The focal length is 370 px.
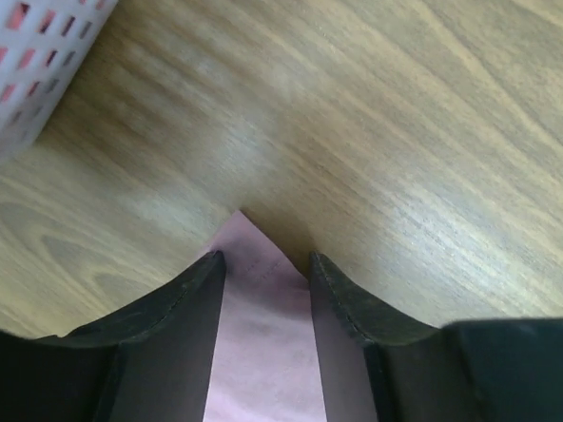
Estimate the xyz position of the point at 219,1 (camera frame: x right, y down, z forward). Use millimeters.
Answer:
(-22, -75, 133)

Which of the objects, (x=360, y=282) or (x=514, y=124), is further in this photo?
(x=514, y=124)

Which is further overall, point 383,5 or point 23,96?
point 383,5

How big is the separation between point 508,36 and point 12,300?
227mm

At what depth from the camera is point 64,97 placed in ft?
0.47

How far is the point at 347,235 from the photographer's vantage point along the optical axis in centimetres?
14.9

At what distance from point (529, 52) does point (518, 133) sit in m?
0.03

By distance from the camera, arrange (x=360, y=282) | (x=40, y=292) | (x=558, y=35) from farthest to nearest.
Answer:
(x=40, y=292)
(x=558, y=35)
(x=360, y=282)

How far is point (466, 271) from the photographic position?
14.9 centimetres

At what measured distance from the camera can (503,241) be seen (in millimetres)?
145

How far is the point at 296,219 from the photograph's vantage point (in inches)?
5.84

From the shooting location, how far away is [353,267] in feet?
0.49

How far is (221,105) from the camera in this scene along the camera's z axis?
0.14 m

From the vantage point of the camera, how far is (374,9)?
0.13 m

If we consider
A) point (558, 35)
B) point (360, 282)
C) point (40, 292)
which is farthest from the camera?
point (40, 292)

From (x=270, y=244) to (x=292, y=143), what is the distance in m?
0.04

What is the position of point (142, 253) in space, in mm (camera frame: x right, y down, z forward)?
(-59, 18, 156)

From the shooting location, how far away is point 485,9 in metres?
0.13

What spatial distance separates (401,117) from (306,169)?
1.57 inches

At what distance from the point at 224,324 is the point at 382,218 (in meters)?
0.08

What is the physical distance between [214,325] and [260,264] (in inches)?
1.18

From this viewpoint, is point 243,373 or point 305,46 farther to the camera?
point 243,373

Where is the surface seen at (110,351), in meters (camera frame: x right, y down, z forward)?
(-0.031, 0.025, 0.066)
